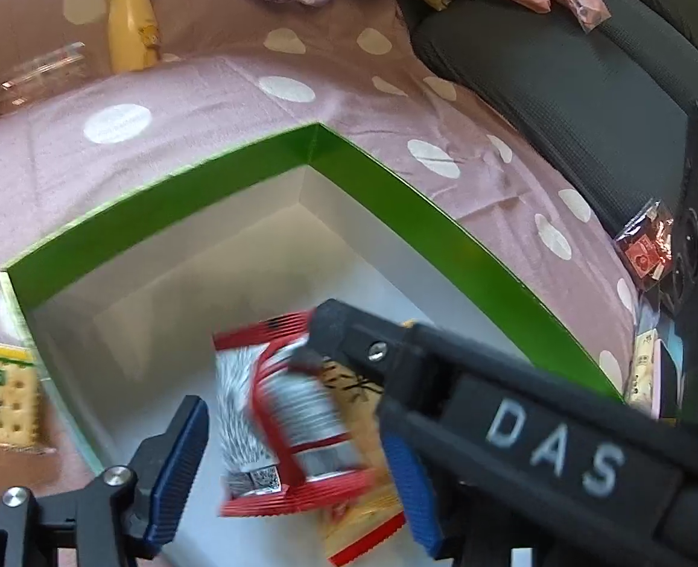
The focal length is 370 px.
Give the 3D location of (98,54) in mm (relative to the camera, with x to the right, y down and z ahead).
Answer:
(-300, -302, 320)

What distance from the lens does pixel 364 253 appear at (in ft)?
0.84

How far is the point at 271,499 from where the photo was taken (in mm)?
108

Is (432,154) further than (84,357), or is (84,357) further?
(432,154)

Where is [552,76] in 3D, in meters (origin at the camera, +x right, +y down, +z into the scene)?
(0.384, -0.381, 0.526)

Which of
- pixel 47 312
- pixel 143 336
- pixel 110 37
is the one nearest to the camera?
pixel 47 312

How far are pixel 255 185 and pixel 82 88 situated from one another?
30.3 cm

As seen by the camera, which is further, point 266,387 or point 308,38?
point 308,38

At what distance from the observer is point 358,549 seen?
0.472 feet

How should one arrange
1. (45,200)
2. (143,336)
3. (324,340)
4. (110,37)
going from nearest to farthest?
(324,340), (143,336), (45,200), (110,37)

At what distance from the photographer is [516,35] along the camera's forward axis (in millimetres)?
542

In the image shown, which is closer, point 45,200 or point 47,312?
point 47,312

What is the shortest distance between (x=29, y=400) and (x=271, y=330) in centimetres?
12.9

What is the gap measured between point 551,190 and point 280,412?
56.3 cm

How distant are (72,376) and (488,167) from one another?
0.49m

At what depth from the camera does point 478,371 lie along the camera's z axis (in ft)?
0.16

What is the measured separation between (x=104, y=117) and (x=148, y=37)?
6.10 inches

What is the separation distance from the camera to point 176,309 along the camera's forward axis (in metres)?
0.19

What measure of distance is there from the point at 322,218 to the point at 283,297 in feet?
0.24

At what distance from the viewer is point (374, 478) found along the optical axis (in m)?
0.14

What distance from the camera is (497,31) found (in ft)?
1.84

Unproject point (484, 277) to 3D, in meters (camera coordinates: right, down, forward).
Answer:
(0.077, -0.004, 0.201)

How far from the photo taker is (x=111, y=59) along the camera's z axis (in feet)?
1.08
